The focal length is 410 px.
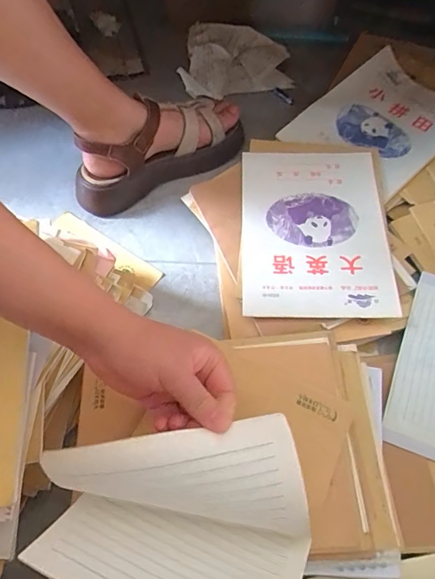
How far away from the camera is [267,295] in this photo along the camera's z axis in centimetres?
50.0

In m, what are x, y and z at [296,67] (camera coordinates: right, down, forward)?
(0.149, -0.420, 0.779)

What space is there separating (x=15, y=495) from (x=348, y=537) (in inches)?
11.16

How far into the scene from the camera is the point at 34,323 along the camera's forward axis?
1.031ft

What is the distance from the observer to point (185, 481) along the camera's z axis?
11.73 inches

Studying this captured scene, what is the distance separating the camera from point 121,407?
422mm

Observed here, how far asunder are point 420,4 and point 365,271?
23.57 inches

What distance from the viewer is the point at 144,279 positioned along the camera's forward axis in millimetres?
558

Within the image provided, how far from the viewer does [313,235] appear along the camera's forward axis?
0.542 m

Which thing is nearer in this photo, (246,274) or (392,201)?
(246,274)

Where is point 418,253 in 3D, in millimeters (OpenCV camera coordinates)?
(264, -47, 544)

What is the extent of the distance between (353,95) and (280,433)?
572 millimetres

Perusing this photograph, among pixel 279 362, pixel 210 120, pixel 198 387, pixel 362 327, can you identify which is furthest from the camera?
pixel 210 120

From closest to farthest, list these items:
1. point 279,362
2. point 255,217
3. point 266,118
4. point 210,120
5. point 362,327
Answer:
point 279,362
point 362,327
point 255,217
point 210,120
point 266,118

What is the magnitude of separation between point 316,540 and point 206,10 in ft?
2.867

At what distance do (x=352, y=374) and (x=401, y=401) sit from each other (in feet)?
0.260

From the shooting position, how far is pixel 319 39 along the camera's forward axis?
81.3cm

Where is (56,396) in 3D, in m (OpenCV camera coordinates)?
(-0.167, 0.112, 0.429)

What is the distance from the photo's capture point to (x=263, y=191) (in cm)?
57.0

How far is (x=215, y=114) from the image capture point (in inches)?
24.84

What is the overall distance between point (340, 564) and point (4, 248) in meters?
0.388

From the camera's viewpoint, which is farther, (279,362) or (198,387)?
(279,362)
